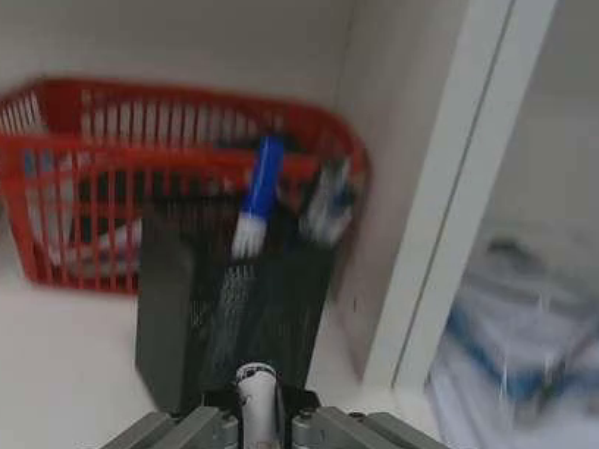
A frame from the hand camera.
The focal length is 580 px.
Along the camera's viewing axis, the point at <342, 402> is 32.8 cm out.
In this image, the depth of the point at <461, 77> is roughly 27.6 cm.
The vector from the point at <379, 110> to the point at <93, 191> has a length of 18.6 cm.
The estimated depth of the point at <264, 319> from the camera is 26.8 cm.
